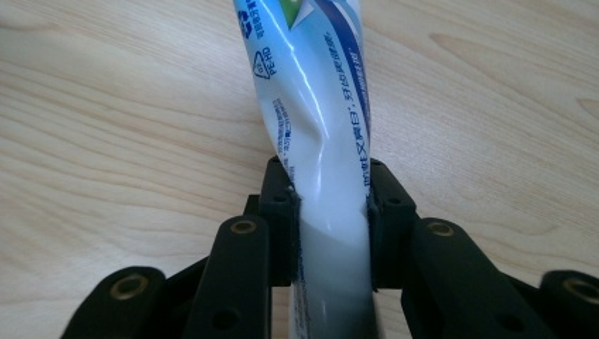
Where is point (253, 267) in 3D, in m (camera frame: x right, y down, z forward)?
(-0.009, 0.019, 0.060)

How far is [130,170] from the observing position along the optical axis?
125 millimetres

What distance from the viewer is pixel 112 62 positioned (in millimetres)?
129

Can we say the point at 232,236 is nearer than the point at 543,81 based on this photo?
Yes

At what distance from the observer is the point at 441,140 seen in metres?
0.136

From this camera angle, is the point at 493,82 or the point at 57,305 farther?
the point at 493,82

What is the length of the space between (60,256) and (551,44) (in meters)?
0.235

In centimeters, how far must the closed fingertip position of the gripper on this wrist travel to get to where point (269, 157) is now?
3.0

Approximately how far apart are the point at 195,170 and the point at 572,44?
18.4 cm

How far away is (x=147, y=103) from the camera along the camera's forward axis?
129 mm

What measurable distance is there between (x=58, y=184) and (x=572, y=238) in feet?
0.726

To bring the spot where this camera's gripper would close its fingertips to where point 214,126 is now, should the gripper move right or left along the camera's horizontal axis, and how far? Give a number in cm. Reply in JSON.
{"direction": "left", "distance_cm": 4.5}

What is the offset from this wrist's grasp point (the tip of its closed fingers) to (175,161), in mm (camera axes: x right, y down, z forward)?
(-60, -10, 15)

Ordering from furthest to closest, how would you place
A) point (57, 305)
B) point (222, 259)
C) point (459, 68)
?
point (459, 68) > point (57, 305) > point (222, 259)

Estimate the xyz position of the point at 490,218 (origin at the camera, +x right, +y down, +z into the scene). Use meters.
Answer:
(0.085, 0.022, 0.135)

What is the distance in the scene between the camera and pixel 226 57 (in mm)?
133

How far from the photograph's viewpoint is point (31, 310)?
0.388 feet

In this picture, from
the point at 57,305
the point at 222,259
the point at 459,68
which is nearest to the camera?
the point at 222,259

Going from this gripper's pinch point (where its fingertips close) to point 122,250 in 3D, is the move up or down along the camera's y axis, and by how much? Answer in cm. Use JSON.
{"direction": "down", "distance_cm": 2.6}

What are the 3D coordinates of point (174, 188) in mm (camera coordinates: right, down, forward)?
(-51, 8, 126)

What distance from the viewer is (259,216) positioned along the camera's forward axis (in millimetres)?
77

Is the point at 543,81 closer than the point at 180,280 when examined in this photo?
No

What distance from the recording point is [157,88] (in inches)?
5.10

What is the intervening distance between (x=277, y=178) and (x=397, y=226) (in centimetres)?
3.5

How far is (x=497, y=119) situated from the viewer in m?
0.139

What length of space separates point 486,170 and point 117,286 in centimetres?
14.4

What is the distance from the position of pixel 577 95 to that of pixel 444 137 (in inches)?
2.73
